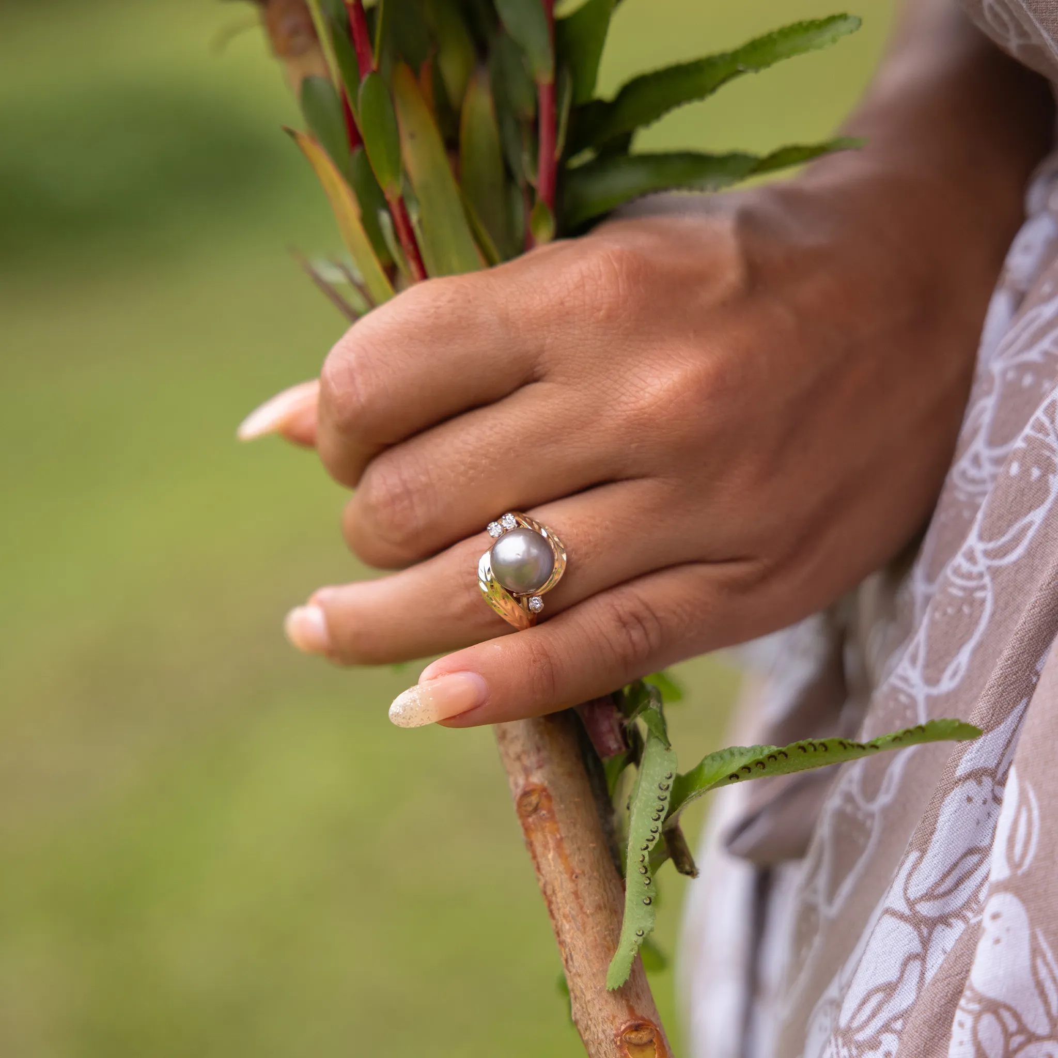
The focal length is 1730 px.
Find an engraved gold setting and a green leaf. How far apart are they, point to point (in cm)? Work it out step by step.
Engraved gold setting: at (512, 600), depth ≈ 29.9 cm
Green leaf: at (802, 758), depth ≈ 27.6 cm
Offset in the image plane ≈ 5.3 cm
Depth offset = 29.9 - 27.6 = 2.3 cm
Total distance = √(offset in the image plane² + depth offset²) = √(5.3² + 2.3²) = 5.8 cm
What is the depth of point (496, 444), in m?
0.305
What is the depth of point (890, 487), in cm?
33.2
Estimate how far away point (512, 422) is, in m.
0.305
